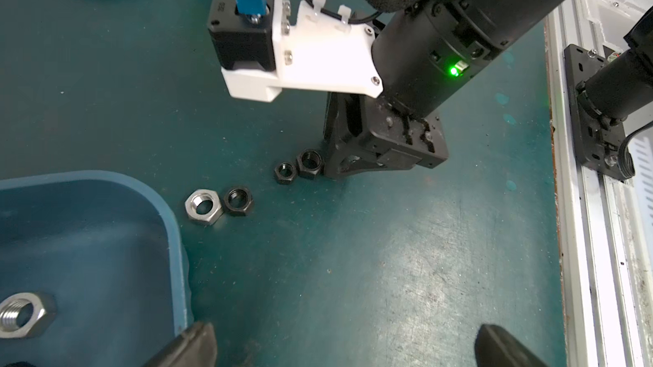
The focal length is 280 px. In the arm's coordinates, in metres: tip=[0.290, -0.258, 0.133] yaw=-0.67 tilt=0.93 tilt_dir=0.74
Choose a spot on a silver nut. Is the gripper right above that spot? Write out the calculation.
Silver nut: pixel (16, 326)
Where the gripper would land: (310, 332)
Offset right in the picture ≈ -0.174 m
Offset up in the picture ≈ 0.004 m
Picture right, in the arm's axes = (cos(yaw), sin(yaw)) = (cos(-0.67), sin(-0.67)) = (0.784, -0.621)
Picture up, in the arm's axes = (-sin(yaw), cos(yaw)) = (0.621, 0.784)
Move = offset right × picture right + offset up × picture up = -0.174 × (0.784, -0.621) + 0.004 × (0.621, 0.784) = (-0.134, 0.111) m
Goal = tip + move = (0.290, -0.258) + (-0.134, 0.111) = (0.156, -0.147) m
Distance to move = √((-0.134)² + 0.111²) = 0.174 m
Lined up (within 0.02 m)? 0.174 ≥ 0.02, so no
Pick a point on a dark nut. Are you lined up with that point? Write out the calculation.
Dark nut: pixel (237, 202)
Where the gripper would land: (310, 332)
Offset right in the picture ≈ -0.064 m
Offset up in the picture ≈ 0.089 m
Picture right, in the arm's axes = (cos(yaw), sin(yaw)) = (cos(-0.67), sin(-0.67)) = (0.784, -0.621)
Picture up, in the arm's axes = (-sin(yaw), cos(yaw)) = (0.621, 0.784)
Move = offset right × picture right + offset up × picture up = -0.064 × (0.784, -0.621) + 0.089 × (0.621, 0.784) = (0.005, 0.110) m
Goal = tip + move = (0.290, -0.258) + (0.005, 0.110) = (0.295, -0.148) m
Distance to move = √(0.005² + 0.110²) = 0.110 m
Lined up (within 0.02 m)? 0.110 ≥ 0.02, so no
